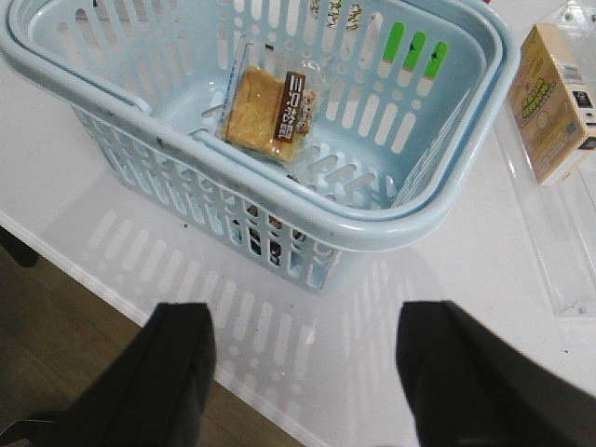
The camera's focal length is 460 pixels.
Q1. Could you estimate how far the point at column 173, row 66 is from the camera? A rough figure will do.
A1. Its depth is about 47 cm.

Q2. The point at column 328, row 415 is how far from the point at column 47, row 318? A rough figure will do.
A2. I'd say 99 cm.

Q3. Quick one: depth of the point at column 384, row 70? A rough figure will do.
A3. I'd say 40 cm.

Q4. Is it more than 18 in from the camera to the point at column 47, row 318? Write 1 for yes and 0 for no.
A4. 1

